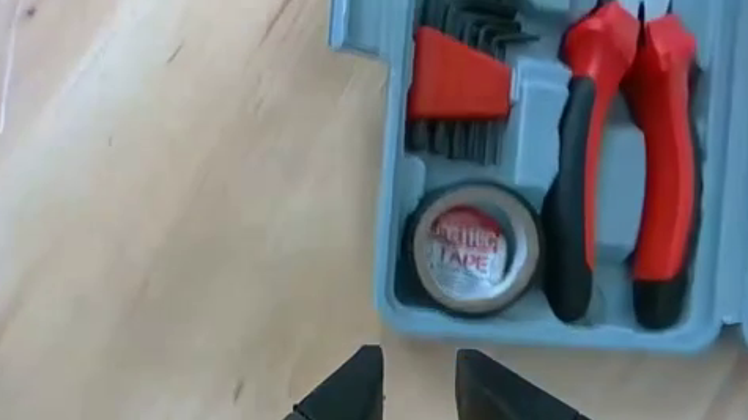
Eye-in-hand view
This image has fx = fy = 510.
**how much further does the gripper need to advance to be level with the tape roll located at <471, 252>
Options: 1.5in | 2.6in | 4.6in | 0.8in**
2.6in

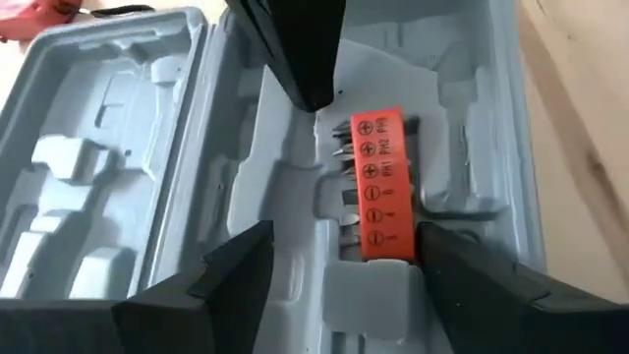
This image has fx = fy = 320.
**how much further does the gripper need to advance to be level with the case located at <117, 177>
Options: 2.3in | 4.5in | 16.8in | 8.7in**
2.3in

